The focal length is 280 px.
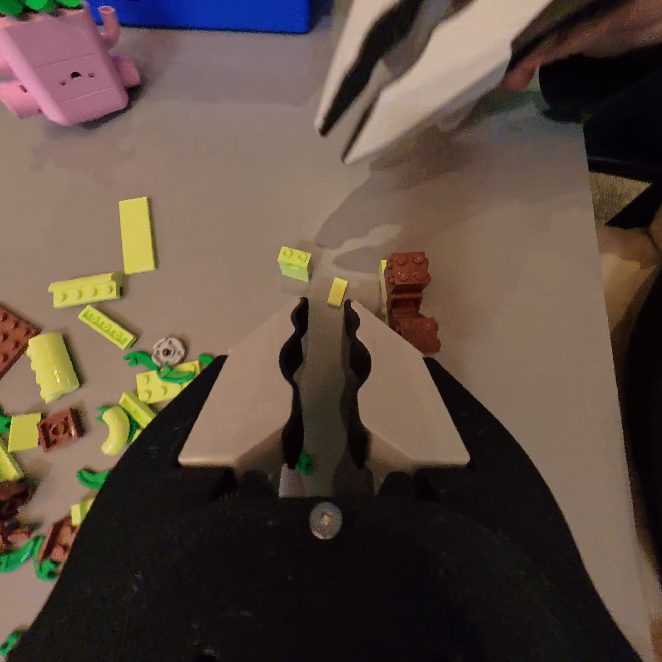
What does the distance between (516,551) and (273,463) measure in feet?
0.167

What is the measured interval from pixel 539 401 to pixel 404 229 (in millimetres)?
122

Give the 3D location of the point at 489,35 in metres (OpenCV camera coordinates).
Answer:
(0.053, -0.098, 0.093)

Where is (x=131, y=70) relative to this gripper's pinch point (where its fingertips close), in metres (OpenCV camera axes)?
(-0.128, -0.152, 0.026)

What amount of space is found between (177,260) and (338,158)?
0.120 metres

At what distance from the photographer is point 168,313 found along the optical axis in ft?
0.510

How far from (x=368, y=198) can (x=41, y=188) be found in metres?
0.202

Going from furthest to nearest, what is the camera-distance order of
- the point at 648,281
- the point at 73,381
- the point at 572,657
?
1. the point at 648,281
2. the point at 73,381
3. the point at 572,657

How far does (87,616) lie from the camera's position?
40 millimetres

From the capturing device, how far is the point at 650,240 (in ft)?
0.749

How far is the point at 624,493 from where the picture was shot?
139 millimetres

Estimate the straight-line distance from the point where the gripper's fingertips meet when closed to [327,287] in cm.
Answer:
1.4

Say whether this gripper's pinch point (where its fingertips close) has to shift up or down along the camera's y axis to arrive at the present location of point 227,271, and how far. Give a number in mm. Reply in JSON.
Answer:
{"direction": "up", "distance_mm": 20}

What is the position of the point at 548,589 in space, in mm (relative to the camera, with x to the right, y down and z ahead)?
(33, 40, 43)

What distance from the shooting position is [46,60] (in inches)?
5.65

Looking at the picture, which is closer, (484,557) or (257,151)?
(484,557)

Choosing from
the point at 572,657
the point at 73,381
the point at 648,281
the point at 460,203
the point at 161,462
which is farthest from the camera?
the point at 648,281

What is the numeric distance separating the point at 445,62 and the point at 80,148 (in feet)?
0.713

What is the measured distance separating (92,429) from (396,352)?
15.6cm

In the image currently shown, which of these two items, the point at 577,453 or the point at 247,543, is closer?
the point at 247,543

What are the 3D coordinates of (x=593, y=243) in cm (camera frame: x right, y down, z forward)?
(16.2, -5.4, 17.1)

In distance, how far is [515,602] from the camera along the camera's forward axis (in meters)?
0.041

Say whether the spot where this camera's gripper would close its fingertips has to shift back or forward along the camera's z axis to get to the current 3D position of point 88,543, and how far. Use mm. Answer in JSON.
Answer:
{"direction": "back", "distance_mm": 102}

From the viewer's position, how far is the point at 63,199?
169 millimetres

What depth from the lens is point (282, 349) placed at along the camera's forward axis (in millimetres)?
98

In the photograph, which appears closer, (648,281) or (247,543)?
(247,543)

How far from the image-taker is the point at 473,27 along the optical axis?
9.3 cm
